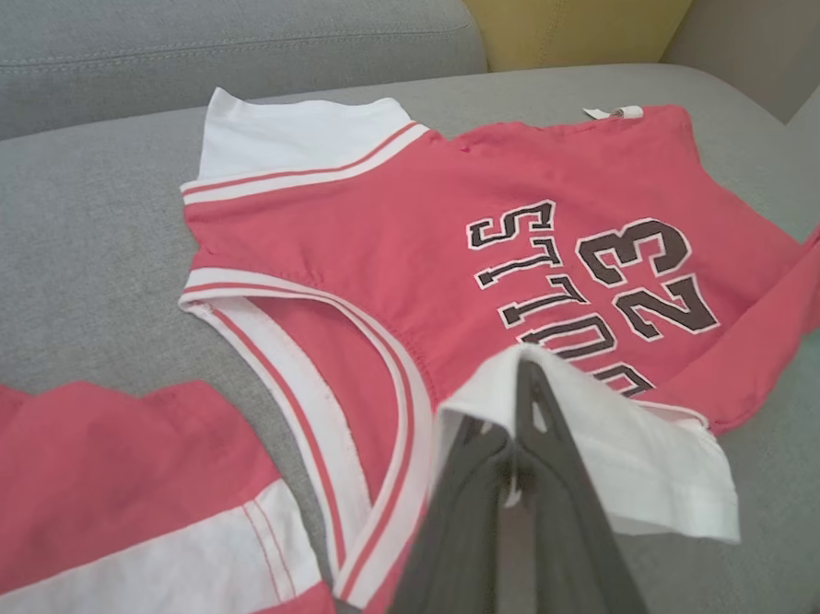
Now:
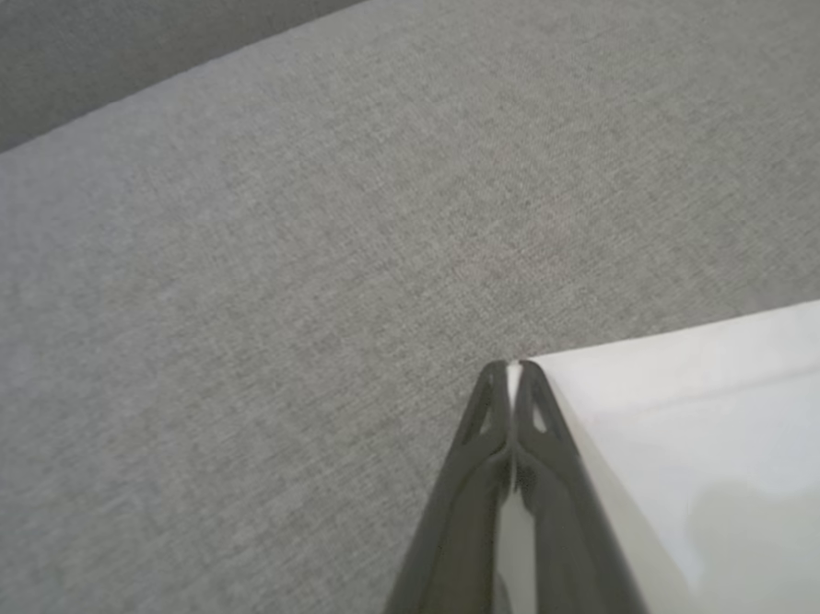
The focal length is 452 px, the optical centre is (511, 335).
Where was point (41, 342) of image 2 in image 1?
[165, 155]
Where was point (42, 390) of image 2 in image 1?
[164, 166]
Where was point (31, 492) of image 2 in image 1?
[156, 189]
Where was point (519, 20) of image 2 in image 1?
[375, 100]
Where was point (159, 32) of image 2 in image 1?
[197, 96]
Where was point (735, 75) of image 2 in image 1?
[459, 126]
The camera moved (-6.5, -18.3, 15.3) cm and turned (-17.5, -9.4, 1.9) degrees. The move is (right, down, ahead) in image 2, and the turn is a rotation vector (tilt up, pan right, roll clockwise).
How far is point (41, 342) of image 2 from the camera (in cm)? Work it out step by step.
Same point in image 1: (165, 155)
Lens distortion: too large to triangulate
Depth ≈ 9.7 cm
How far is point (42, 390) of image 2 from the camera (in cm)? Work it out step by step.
Same point in image 1: (164, 166)
Lens distortion: too large to triangulate
Depth ≈ 9.3 cm
